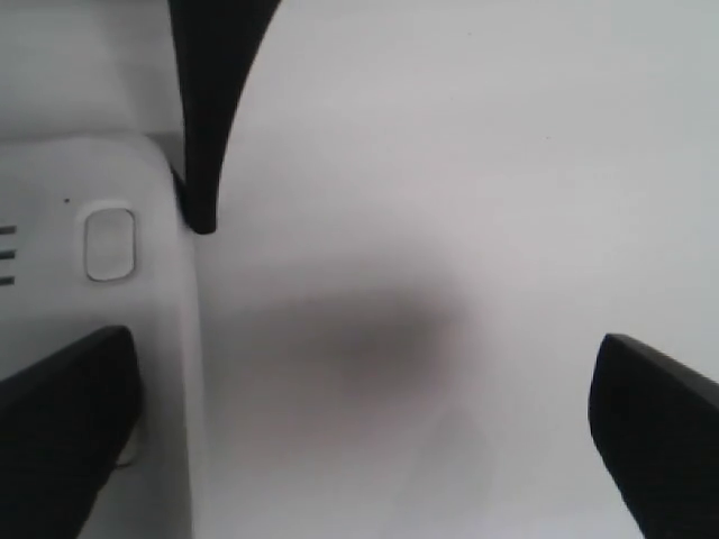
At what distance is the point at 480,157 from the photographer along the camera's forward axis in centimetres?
17.0

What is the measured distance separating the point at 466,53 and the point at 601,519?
140 millimetres

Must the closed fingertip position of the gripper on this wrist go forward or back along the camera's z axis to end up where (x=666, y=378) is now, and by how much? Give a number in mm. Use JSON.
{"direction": "back", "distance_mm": 24}

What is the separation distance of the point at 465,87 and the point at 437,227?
4.8 cm

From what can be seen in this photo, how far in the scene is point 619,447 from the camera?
0.110 metres

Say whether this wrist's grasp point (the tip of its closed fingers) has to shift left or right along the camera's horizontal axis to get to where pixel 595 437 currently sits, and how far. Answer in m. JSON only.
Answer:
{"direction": "right", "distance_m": 0.049}

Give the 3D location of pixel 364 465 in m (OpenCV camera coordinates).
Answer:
(0.002, 0.056, 0.143)

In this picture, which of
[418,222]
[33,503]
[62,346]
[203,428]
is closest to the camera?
[33,503]

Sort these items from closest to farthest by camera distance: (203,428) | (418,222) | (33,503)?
(33,503), (203,428), (418,222)

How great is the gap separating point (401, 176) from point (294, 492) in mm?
91

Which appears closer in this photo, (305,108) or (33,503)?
(33,503)

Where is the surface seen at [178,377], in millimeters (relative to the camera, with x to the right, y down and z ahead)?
(-39, 29, 122)

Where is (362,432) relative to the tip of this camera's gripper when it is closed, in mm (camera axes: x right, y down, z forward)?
(-1, 15, 25)

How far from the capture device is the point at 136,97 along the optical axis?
5.44 inches

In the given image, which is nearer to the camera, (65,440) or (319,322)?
(65,440)

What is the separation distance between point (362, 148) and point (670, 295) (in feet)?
0.328

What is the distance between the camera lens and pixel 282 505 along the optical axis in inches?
5.47

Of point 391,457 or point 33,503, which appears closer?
point 33,503

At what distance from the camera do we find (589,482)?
0.482 feet

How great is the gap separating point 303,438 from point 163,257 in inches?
2.30

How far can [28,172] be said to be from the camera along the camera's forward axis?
12.6 centimetres

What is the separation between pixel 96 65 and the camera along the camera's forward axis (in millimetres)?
164

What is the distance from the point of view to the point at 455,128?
0.171 metres

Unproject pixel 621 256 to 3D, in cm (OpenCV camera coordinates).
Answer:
(7.8, 0.3, 16.5)

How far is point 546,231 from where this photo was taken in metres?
0.165

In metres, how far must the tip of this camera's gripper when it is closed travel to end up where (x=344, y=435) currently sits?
0.030
